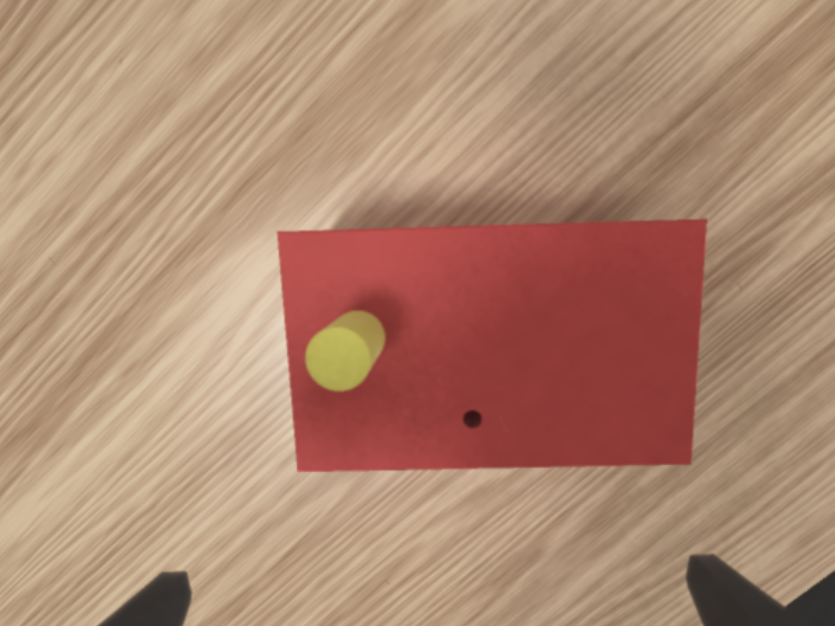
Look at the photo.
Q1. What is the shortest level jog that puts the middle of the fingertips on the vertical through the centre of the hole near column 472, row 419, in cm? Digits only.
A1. 1.0

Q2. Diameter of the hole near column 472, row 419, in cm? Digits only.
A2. 0.5

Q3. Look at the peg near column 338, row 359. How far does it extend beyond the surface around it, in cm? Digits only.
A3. 2.7

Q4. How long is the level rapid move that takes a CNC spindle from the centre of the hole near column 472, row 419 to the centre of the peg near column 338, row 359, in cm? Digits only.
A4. 3.7

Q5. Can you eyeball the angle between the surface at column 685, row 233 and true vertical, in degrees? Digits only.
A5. 90

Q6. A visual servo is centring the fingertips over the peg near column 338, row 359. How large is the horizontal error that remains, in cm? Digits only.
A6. 3.6

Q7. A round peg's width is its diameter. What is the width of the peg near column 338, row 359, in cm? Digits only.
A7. 1.4

